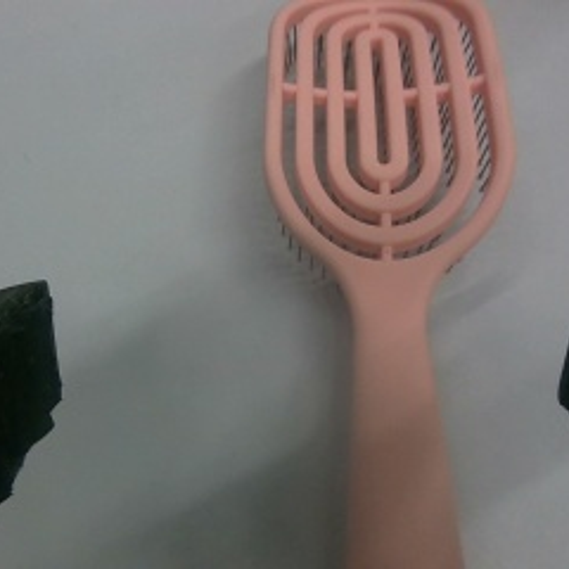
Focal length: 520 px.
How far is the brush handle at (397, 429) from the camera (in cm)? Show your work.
Physical size ≈ 2.2 cm
Endpoints: (352, 429), (442, 429)
Size in pixels = 442 − 352 = 90 px
Distance from the camera = focal length × physical size / size in pixels = 520 × 2.2 / 90 = 12.7 cm
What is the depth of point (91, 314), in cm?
17.8
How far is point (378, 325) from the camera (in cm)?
14.1
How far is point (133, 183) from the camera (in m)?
0.198
